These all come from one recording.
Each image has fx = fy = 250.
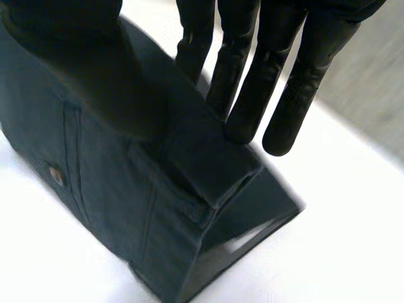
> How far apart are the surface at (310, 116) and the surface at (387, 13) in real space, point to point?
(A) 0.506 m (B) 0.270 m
(B) 0.270 m
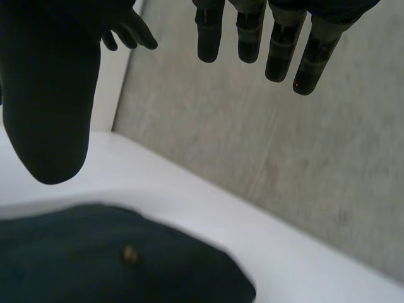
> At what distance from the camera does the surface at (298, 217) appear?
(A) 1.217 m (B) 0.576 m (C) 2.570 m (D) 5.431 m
(B) 0.576 m
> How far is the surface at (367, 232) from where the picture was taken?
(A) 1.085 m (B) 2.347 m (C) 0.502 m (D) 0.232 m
(C) 0.502 m
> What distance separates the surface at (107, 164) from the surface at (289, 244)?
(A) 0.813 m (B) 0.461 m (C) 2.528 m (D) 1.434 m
(B) 0.461 m
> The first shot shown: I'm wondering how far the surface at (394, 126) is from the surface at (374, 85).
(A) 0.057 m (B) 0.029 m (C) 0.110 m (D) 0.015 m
(C) 0.110 m
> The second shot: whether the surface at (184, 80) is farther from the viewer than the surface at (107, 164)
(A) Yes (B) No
(A) Yes
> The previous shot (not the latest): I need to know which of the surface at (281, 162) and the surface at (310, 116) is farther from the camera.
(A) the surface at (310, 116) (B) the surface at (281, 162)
(A) the surface at (310, 116)
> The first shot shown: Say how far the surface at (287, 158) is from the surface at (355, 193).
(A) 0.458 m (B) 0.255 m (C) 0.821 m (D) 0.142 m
(D) 0.142 m
